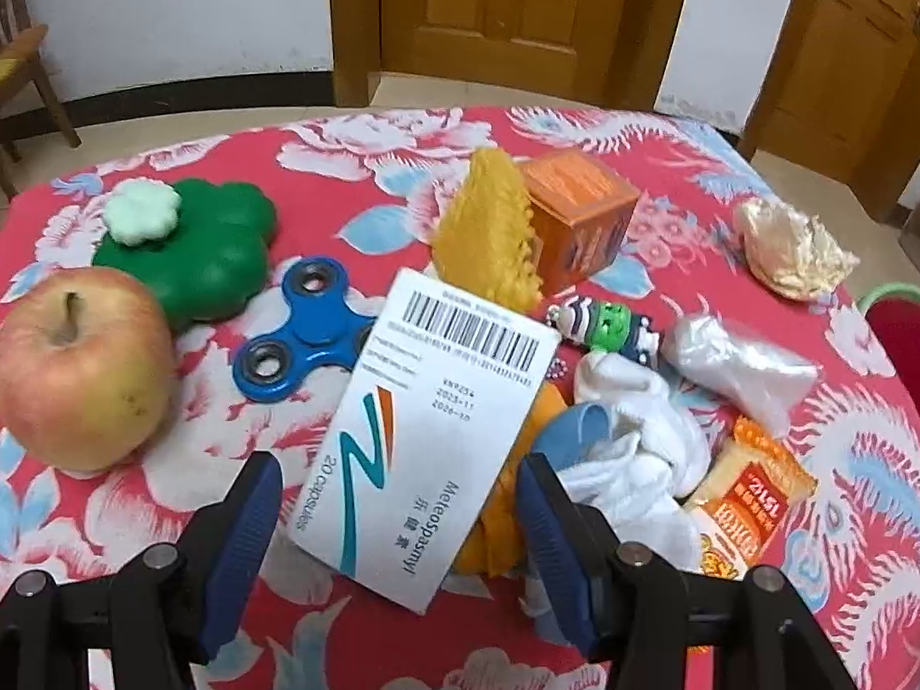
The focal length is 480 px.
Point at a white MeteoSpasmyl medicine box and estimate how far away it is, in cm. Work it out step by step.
Location: (451, 369)
Edge pixels: (340, 402), (496, 475)
Apparent size = sqrt((496 - 340)^2 + (475 - 402)^2) = 172 px
Actual size: about 4.8 cm
Depth = focal length * actual size / apparent size = 480 * 4.8 / 172 = 13.4 cm
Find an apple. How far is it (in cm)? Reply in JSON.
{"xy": [83, 380], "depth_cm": 12.0}
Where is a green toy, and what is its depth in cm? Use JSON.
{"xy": [208, 267], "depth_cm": 18.8}
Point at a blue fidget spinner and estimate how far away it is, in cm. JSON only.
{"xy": [325, 330], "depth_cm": 18.5}
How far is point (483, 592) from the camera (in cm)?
13.8
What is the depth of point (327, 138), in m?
0.285
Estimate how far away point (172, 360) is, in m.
0.157
